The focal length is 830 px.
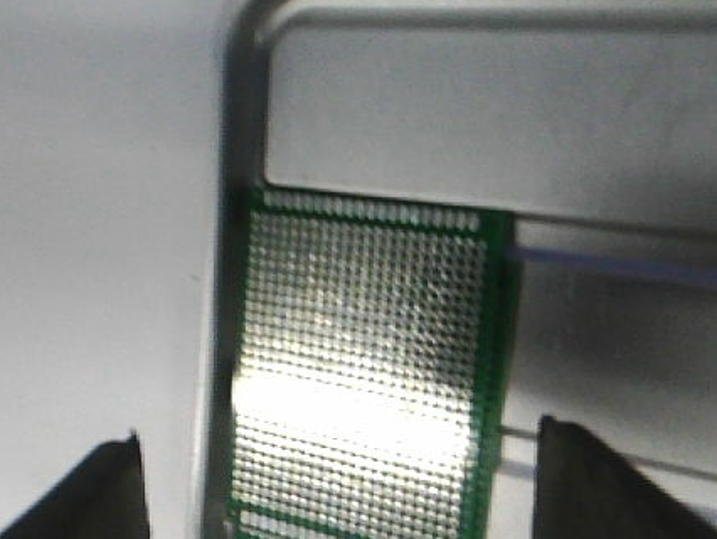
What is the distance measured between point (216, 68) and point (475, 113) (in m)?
0.060

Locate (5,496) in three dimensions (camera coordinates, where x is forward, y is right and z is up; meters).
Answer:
(0.236, -0.101, -0.065)

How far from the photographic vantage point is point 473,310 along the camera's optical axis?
0.175m

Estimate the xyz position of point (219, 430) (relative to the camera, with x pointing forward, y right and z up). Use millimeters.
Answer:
(200, -34, -39)

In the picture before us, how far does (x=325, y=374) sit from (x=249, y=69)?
0.072 metres

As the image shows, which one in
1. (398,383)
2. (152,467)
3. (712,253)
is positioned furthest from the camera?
(152,467)

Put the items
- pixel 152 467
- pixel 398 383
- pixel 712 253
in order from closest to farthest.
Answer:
pixel 712 253
pixel 398 383
pixel 152 467

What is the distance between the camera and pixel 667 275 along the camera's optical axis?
6.30 inches

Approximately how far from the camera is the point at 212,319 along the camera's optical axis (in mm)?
195

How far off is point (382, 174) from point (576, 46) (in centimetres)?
4.6

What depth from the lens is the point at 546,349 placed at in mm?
170

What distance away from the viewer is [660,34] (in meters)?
0.156

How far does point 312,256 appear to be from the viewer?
18.8cm

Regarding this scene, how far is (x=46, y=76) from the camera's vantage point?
218 millimetres

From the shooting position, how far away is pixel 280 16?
0.185 meters

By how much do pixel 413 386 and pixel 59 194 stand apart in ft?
0.360

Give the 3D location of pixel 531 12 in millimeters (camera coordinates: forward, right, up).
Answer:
(165, 34, 50)

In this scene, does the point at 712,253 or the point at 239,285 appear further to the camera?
the point at 239,285

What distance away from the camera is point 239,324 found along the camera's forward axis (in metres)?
0.197

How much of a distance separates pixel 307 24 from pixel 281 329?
69 millimetres

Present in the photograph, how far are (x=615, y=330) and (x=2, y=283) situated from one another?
0.164 meters

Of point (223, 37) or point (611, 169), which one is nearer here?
point (611, 169)

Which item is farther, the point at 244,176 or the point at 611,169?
the point at 244,176
